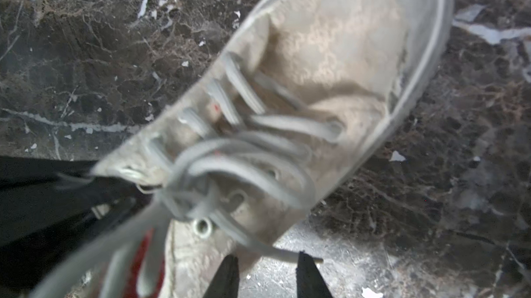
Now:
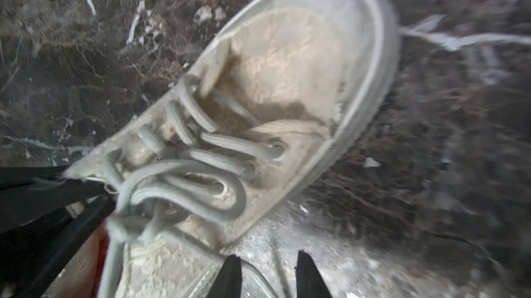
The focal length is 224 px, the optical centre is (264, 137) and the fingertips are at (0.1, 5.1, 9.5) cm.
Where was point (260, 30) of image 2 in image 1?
[303, 2]
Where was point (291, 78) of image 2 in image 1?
[337, 55]
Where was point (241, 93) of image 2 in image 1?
[279, 75]
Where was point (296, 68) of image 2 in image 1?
[343, 44]
